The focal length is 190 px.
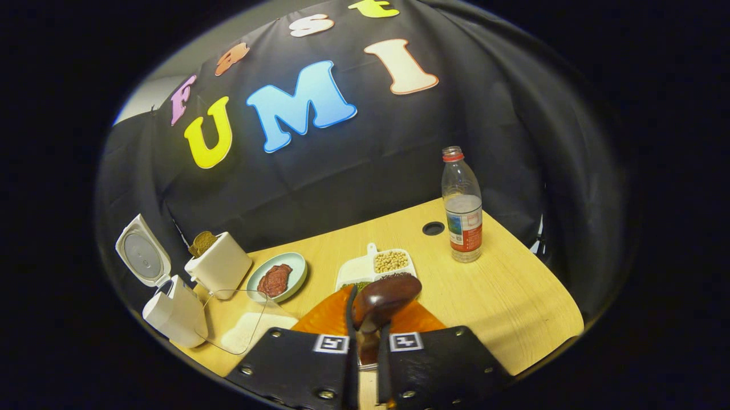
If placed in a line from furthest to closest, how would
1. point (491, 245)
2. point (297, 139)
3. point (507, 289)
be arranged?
point (297, 139)
point (491, 245)
point (507, 289)

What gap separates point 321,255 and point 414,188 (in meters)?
0.378

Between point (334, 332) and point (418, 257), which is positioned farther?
point (418, 257)

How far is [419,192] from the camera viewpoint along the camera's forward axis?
1.935ft

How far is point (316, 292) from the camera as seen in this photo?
34.8 cm

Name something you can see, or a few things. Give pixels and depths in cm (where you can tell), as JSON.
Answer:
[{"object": "pale green plate", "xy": [293, 267], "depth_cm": 45.6}, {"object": "dark brown wooden spoon", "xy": [388, 291], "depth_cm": 7.7}, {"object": "white toaster", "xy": [219, 264], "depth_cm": 39.4}, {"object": "divided white tray", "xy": [353, 267], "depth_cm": 37.1}, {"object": "water bottle", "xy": [462, 211]}, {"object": "cooker", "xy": [171, 310]}]

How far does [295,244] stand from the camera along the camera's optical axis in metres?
0.628

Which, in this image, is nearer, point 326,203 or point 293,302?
point 293,302

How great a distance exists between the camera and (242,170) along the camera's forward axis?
565 millimetres

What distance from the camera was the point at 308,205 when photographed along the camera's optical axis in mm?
618

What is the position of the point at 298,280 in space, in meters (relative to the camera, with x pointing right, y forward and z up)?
(-0.155, 0.367, -0.185)

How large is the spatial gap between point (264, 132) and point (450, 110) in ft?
2.099

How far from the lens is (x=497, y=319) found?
15.3 centimetres

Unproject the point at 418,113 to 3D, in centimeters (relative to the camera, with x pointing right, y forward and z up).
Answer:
(16.5, 48.3, 34.0)

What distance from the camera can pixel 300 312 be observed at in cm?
30.1

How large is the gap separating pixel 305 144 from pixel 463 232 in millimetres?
528

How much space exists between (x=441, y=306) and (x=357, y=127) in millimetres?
556

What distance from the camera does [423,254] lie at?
34.7 centimetres
